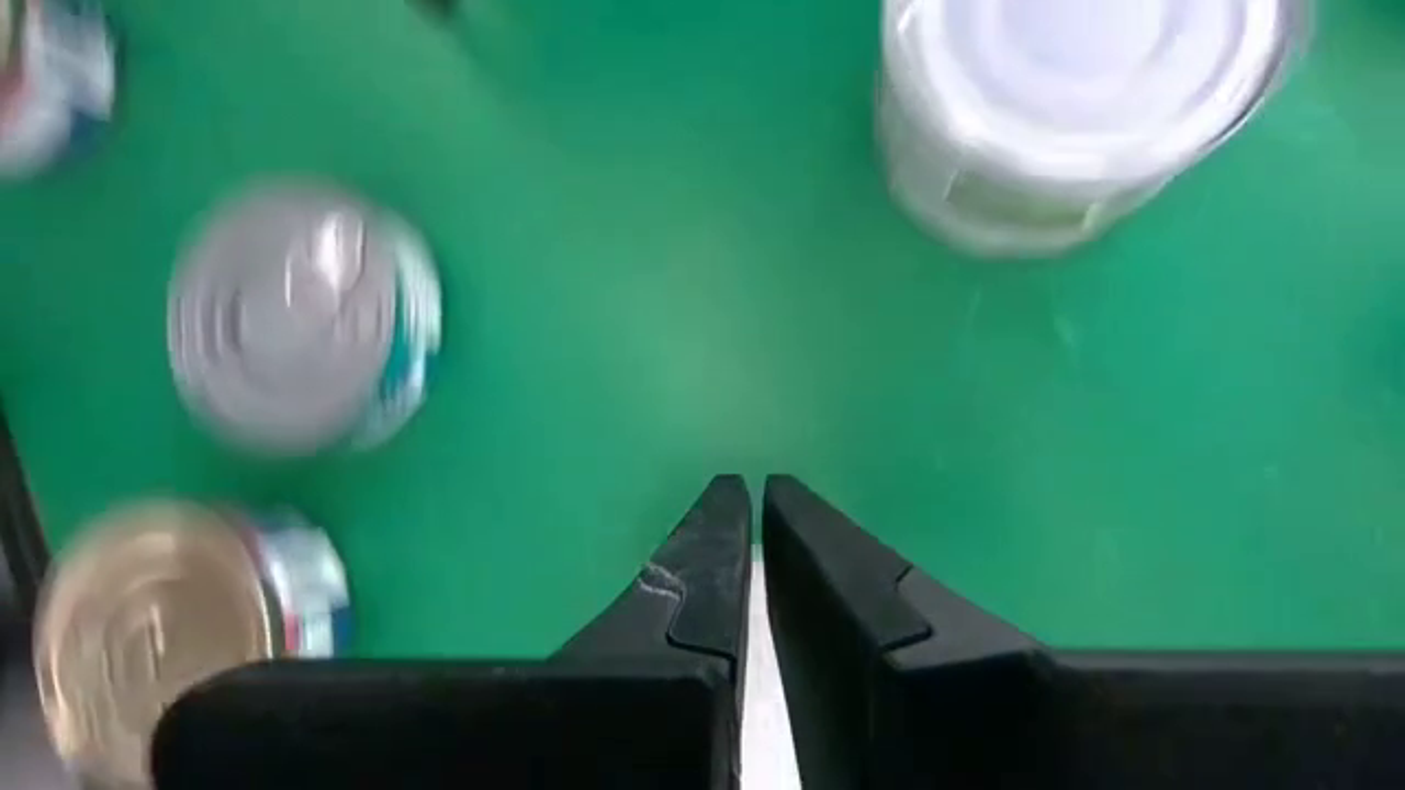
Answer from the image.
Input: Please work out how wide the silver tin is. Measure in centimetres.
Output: About 9.5cm.
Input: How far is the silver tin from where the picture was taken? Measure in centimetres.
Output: About 24.3cm.
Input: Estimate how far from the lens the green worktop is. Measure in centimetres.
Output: About 24.8cm.
